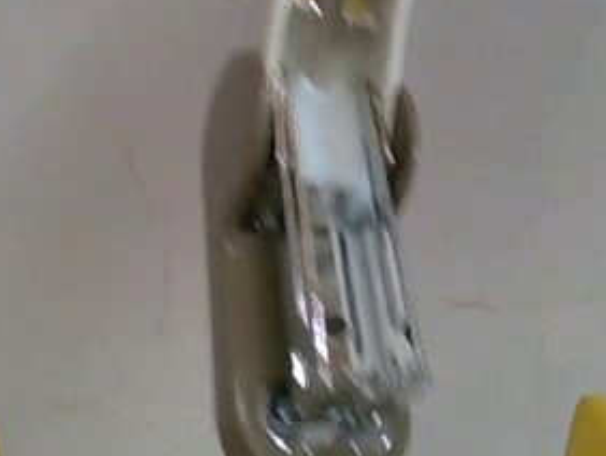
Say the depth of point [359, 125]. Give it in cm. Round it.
13

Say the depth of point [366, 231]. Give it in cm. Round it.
12

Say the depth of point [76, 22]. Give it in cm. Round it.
40

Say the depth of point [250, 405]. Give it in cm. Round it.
11

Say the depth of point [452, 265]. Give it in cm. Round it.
32

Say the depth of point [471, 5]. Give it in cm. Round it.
41

